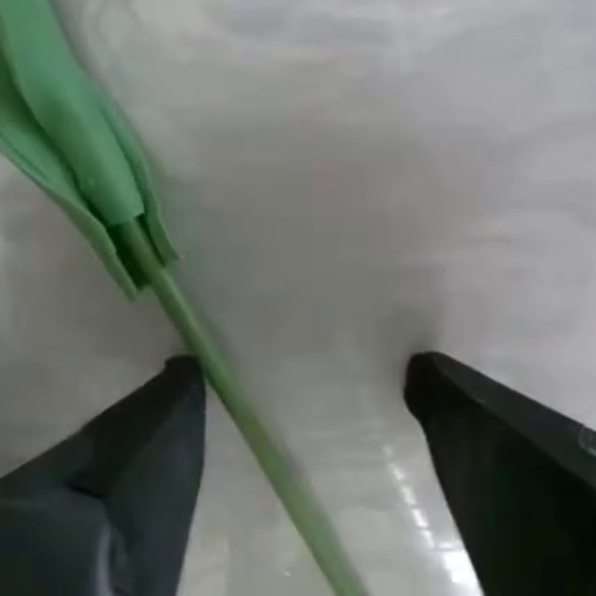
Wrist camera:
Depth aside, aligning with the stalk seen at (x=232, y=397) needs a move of 1.6 centimeters to the left and 0.2 centimeters down.
